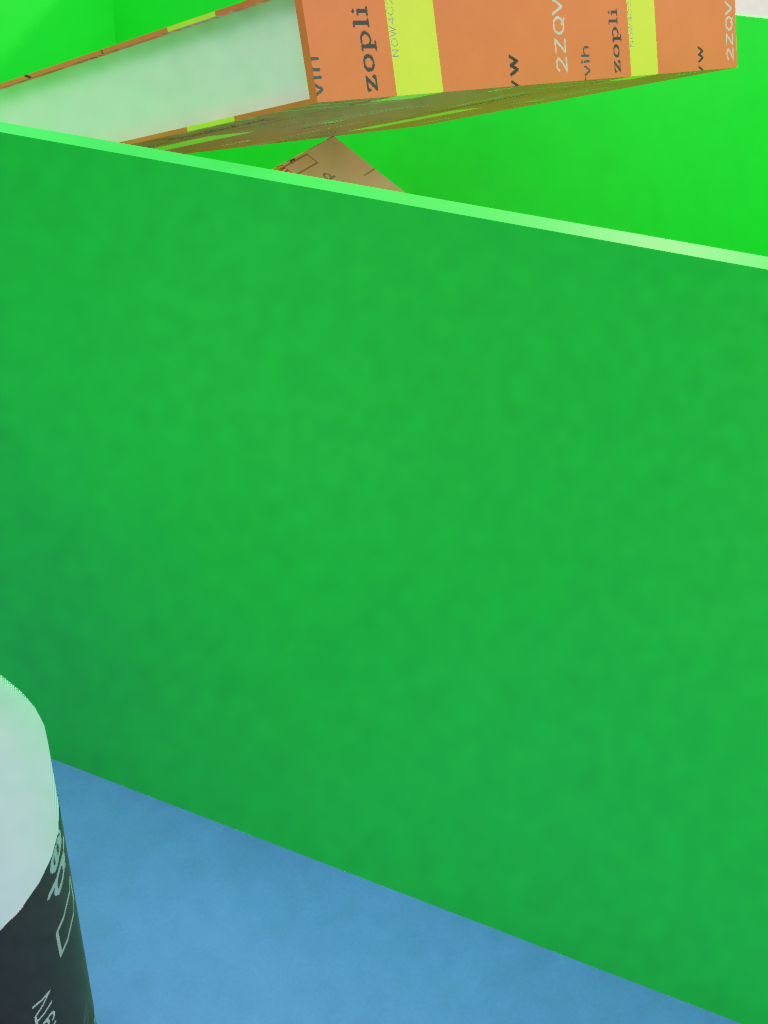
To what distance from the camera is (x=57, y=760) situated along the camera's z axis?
0.285m

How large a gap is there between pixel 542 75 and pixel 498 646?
149 mm

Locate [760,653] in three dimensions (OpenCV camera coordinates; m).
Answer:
(0.067, 0.025, 0.182)

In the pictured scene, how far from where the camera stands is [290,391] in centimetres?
19.3

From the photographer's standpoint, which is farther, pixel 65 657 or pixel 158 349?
pixel 65 657

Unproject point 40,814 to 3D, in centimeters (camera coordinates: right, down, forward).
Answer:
(-5.1, 4.5, 15.3)

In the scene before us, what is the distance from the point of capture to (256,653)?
23.2 centimetres

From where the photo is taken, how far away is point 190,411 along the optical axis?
0.204 m

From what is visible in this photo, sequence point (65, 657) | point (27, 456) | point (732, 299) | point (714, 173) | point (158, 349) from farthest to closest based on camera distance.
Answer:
point (714, 173) → point (65, 657) → point (27, 456) → point (158, 349) → point (732, 299)

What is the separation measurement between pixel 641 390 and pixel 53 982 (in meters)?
0.136

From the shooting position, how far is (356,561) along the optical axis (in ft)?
0.681

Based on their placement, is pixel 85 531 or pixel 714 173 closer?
pixel 85 531

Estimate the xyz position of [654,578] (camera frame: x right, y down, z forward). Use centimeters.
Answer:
(4.8, 1.2, 18.3)

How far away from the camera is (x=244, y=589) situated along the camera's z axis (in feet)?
0.734

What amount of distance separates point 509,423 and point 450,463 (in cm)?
1.5

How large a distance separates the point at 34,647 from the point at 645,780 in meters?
0.154

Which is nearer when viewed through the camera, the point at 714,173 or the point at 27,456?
the point at 27,456

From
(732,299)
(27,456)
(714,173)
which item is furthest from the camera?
(714,173)

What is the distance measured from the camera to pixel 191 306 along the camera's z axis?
0.192 metres

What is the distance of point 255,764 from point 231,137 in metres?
0.171

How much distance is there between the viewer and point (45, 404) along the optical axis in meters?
0.219

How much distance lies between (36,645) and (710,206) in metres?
0.323

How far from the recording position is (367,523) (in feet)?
0.661
